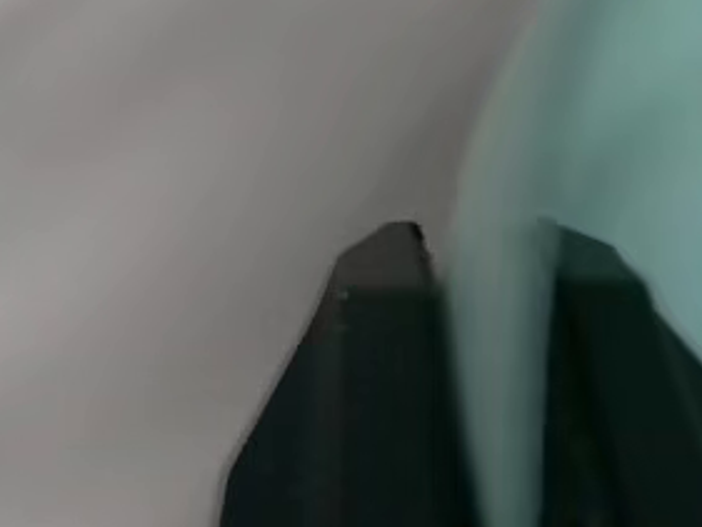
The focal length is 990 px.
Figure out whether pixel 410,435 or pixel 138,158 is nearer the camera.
Pixel 410,435, it seems.
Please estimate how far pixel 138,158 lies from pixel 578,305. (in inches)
roughly 3.3 inches
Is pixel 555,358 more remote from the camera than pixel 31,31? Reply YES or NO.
NO
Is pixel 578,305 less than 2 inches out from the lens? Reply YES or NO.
NO
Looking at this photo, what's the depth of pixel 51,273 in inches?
It's 5.2 inches away.
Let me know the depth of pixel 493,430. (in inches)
About 2.8 inches from the camera.
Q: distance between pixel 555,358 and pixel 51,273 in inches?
3.3 inches
